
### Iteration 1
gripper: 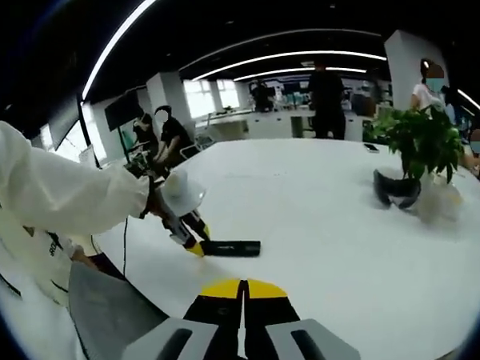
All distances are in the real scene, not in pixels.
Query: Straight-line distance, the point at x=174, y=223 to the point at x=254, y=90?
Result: 3567 mm.
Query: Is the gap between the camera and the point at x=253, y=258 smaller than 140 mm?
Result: No.

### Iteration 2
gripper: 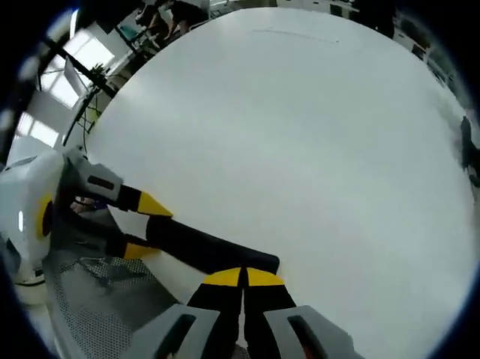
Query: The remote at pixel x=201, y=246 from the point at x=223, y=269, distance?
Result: 30 mm.
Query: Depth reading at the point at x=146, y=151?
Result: 213 mm.
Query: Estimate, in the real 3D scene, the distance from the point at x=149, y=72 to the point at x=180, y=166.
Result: 448 mm.
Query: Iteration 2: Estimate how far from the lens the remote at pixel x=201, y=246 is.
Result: 140 mm.
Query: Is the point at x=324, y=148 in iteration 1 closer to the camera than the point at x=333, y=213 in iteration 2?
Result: No.
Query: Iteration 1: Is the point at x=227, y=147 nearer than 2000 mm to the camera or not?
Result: Yes.
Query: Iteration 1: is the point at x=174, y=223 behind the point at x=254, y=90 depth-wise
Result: No.
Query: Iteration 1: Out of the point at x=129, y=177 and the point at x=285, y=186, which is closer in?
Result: The point at x=129, y=177.
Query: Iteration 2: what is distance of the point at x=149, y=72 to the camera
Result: 338 mm.
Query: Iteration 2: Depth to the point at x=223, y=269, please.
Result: 129 mm.
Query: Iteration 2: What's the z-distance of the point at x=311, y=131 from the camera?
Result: 155 mm.
